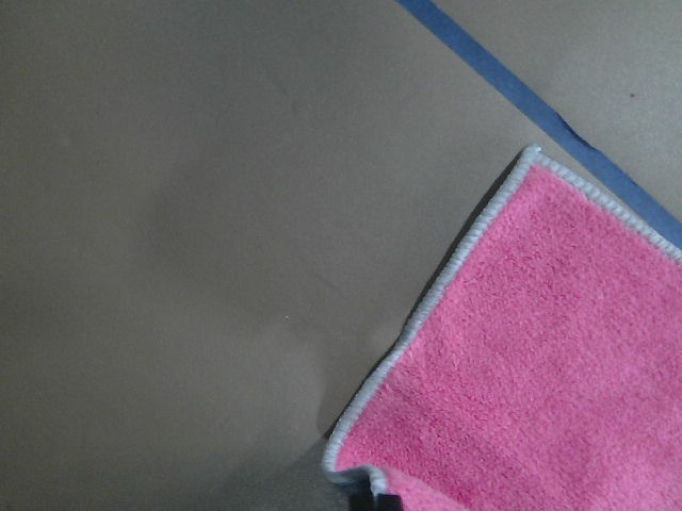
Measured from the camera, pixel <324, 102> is 0.210 metres away.
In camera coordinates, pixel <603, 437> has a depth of 0.218 metres.
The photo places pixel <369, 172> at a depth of 0.212 metres.
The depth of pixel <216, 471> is 0.210 metres.
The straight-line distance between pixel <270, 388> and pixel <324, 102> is 0.123 metres.
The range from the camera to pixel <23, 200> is 0.202 metres.
